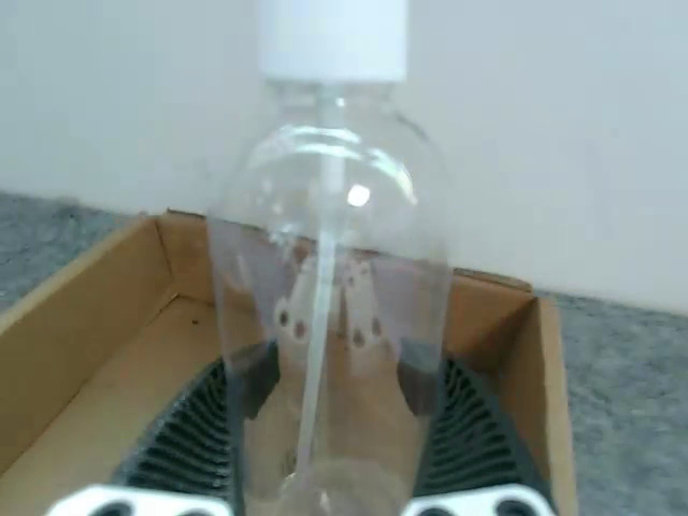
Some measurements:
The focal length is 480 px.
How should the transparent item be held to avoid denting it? Gently, with a light grip
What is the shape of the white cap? Cylindrical
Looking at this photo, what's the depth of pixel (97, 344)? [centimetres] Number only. 17.5
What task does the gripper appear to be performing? Moving a clear bottle into or out of a cardboard box
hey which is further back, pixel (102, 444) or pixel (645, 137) pixel (645, 137)
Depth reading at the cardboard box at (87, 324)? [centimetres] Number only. 16.9
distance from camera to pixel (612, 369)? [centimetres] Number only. 19.0
